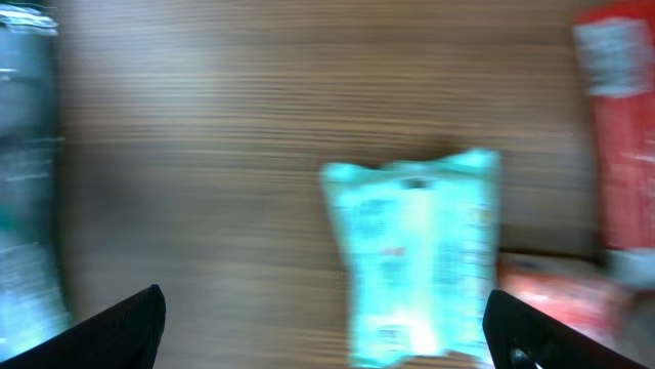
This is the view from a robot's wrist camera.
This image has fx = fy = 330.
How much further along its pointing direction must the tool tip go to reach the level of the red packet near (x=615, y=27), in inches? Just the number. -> 3.6
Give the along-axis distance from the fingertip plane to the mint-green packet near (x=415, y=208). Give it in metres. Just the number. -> 0.067
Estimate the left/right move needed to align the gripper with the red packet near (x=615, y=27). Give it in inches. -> 5.1 to the right
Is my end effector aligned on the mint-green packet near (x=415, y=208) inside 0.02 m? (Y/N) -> N
